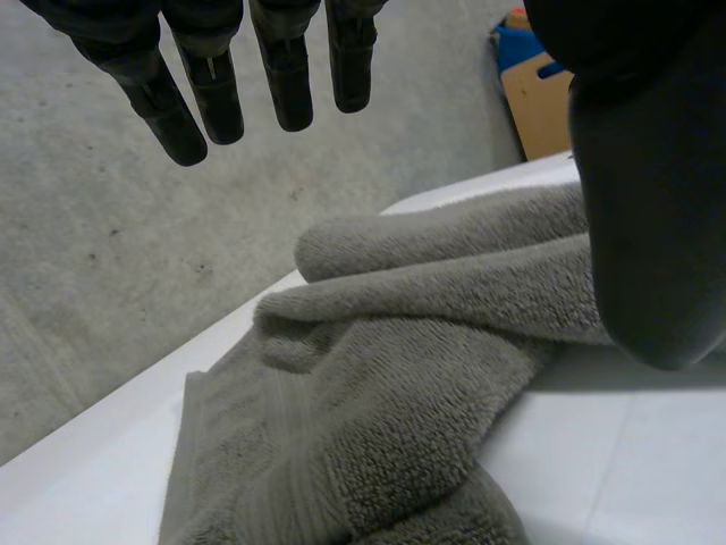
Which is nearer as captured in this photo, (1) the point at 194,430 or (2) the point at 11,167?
(1) the point at 194,430

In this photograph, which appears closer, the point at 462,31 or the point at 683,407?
the point at 683,407

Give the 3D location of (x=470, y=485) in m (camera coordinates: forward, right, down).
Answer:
(0.153, 0.037, 0.072)

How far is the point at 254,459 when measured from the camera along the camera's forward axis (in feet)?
0.76

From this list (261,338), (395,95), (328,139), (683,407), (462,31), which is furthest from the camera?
(462,31)

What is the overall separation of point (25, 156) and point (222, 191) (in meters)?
0.24

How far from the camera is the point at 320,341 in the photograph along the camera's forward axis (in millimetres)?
307

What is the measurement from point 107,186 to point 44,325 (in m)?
0.18

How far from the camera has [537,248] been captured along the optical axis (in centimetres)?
20.5

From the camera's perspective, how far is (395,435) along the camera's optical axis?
16.2cm

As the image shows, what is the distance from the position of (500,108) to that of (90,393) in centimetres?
118.3

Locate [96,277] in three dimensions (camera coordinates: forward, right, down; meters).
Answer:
(0.535, -0.323, 0.002)

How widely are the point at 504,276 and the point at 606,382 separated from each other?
63 mm

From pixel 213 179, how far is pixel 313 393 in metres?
0.48

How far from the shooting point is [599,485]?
0.15 m

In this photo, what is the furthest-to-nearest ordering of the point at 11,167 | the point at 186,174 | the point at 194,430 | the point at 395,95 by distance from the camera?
the point at 395,95, the point at 186,174, the point at 11,167, the point at 194,430

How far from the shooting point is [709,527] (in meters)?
0.13

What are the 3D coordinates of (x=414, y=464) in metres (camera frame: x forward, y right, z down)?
(0.153, 0.017, 0.065)

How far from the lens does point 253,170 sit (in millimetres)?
694

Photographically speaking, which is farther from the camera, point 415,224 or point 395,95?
point 395,95

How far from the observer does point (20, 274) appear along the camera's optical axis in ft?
1.59

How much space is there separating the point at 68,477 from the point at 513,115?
1.26 metres

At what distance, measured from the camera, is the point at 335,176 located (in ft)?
2.65
